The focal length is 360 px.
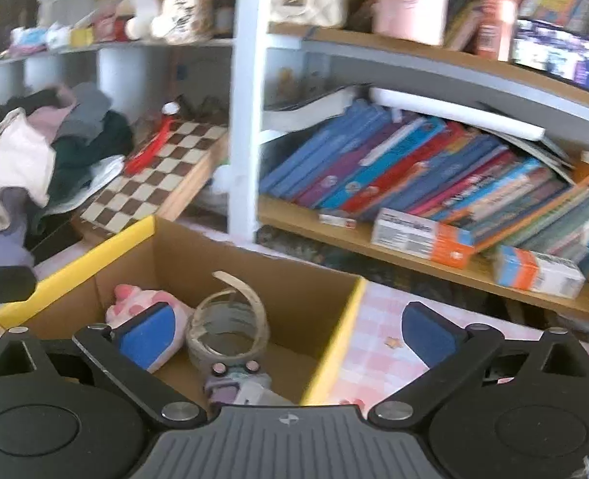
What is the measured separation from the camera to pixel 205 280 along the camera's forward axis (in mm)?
379

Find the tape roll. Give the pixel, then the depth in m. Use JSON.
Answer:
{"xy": [228, 328], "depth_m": 0.386}

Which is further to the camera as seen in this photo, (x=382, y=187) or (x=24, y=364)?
(x=382, y=187)

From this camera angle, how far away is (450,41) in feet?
1.34

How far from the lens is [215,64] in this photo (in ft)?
2.60

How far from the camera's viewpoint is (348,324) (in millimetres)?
289

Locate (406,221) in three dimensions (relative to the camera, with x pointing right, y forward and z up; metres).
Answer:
(0.164, 0.517, 0.026)

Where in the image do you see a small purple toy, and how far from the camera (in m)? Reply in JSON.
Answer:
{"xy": [236, 382], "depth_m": 0.289}

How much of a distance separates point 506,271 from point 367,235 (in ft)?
0.71

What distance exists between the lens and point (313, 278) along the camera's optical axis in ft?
1.07

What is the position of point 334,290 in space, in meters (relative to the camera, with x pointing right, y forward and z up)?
(0.036, 0.325, -0.046)

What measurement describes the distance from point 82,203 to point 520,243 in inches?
27.08

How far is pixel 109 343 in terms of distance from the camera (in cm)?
7.8

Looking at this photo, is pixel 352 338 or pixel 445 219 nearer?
pixel 352 338

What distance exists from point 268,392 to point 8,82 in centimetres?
142.4

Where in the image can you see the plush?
(138, 302)

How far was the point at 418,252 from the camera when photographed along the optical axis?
0.50m

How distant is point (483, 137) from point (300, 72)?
38.0 cm

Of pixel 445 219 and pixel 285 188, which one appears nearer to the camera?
pixel 445 219

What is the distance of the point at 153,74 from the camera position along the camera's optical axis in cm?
79.3
